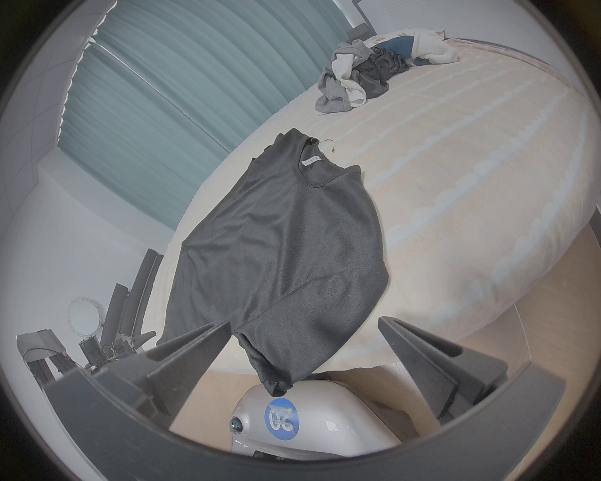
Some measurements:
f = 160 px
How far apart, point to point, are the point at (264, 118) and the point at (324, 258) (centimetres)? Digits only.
167.8
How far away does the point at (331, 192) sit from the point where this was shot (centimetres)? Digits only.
20.3
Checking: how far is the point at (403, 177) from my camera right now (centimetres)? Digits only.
15.5
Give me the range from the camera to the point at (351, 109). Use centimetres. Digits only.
32.3
